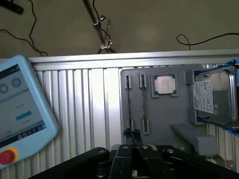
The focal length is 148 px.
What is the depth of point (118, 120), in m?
0.372
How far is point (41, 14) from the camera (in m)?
1.246
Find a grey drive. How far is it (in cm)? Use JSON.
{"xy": [213, 98], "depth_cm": 26.3}
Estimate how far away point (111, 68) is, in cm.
37.5
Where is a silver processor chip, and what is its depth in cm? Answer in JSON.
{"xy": [164, 85], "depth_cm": 34.9}
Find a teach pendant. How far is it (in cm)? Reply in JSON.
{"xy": [22, 112], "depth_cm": 34.0}
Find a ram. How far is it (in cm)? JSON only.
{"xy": [128, 106], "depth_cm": 35.9}
